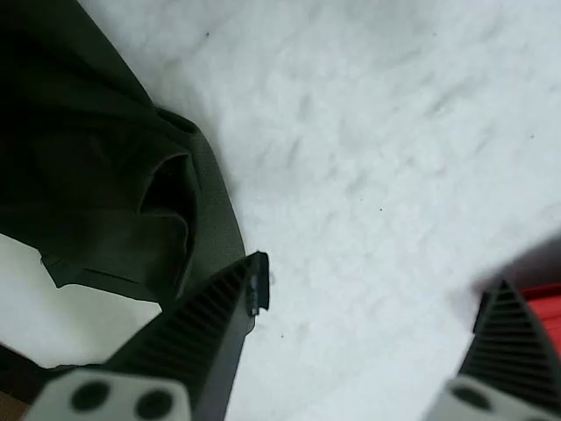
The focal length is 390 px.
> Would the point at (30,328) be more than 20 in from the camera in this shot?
No
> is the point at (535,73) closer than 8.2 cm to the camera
No
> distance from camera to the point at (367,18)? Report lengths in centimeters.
About 15.0 cm
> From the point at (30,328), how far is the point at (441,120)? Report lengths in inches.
About 10.3 in
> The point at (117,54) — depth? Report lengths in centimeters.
About 15.8 cm
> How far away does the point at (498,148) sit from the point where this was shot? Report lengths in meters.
About 0.171 m
